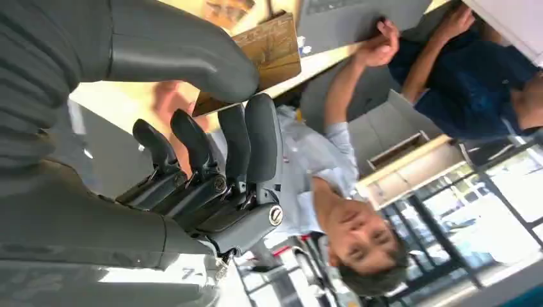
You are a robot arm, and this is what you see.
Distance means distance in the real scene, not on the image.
Find the distance between the spot at pixel [370, 42] and the spot at pixel [312, 214]. Use a full sentence. The estimated distance from the spot at pixel [312, 214] to the spot at pixel [370, 42] is 18.1 inches.
